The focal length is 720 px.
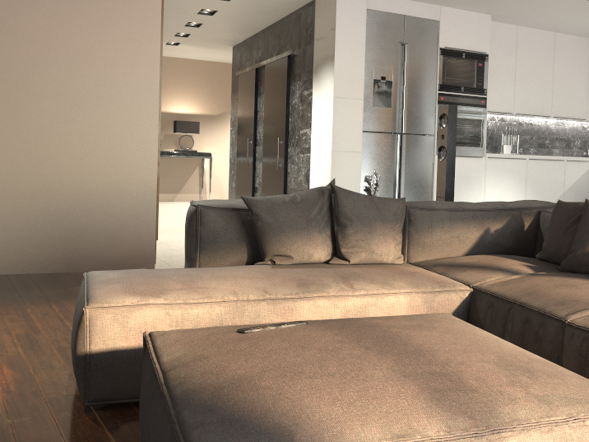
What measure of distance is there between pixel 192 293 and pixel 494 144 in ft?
20.8

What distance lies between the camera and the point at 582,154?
29.8ft

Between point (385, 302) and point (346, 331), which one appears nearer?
point (346, 331)

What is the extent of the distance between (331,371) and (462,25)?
6.34 m

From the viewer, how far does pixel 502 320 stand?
9.26ft

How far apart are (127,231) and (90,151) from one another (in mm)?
649

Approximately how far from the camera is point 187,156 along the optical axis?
500 inches

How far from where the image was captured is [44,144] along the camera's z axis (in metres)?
5.50

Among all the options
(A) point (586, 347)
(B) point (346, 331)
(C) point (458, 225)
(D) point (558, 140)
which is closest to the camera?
(B) point (346, 331)

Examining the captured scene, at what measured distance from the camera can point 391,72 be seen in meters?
7.03

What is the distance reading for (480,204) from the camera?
3.97 meters

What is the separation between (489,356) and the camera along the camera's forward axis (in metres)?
1.86

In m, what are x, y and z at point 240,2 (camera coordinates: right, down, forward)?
(-0.56, -2.31, 7.70)

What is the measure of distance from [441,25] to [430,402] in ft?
20.6

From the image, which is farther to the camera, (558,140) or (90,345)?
(558,140)

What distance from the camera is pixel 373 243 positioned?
3425 millimetres

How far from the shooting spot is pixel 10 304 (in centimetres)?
453

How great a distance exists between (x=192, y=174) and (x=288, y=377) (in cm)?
1172

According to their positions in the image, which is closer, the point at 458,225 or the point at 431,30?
the point at 458,225

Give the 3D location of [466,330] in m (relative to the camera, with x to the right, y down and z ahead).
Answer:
(0.53, 0.34, 2.21)

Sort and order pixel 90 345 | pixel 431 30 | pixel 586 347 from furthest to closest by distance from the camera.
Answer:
pixel 431 30, pixel 90 345, pixel 586 347

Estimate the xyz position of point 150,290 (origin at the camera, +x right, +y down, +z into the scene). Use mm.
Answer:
(-531, 258, 2843)

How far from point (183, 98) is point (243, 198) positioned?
9.96m
